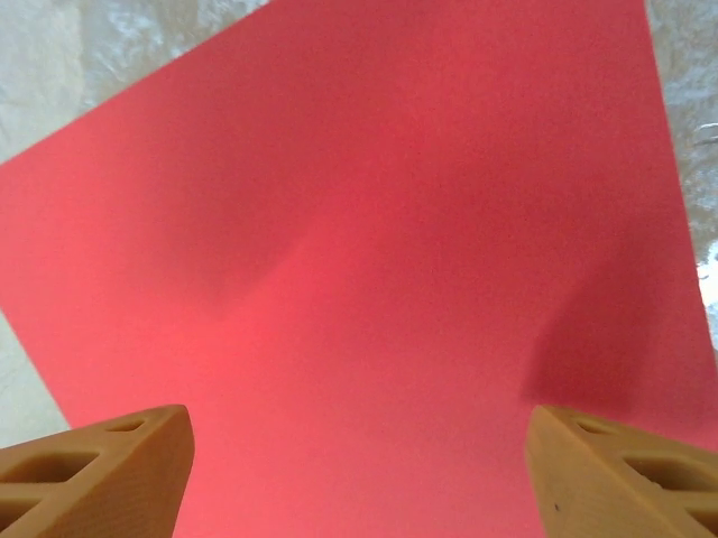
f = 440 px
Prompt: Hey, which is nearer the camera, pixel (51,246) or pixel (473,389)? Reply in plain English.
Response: Pixel (473,389), I think.

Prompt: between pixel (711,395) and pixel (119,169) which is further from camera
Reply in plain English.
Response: My answer is pixel (119,169).

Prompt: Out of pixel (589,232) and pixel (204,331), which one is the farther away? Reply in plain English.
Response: Pixel (204,331) lies farther out.

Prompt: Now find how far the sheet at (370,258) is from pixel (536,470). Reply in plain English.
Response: I get 0.057 m.

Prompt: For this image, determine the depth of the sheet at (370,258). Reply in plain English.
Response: It's roughly 0.104 m from the lens.

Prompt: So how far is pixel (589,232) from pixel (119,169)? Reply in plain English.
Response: About 0.116 m, straight-line.

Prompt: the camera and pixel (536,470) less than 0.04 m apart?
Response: nope

